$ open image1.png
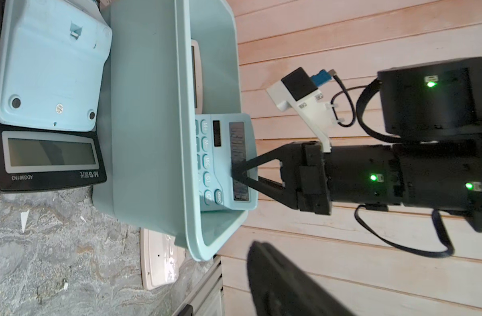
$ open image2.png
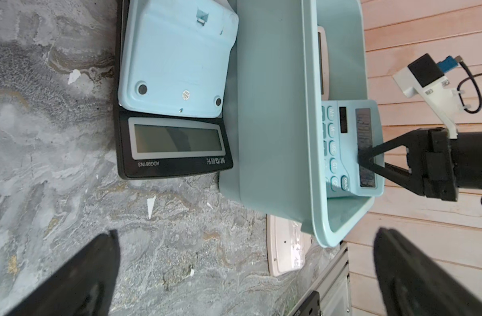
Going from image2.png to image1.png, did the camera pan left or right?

right

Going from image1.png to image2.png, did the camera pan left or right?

left

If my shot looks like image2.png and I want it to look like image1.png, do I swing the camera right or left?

right

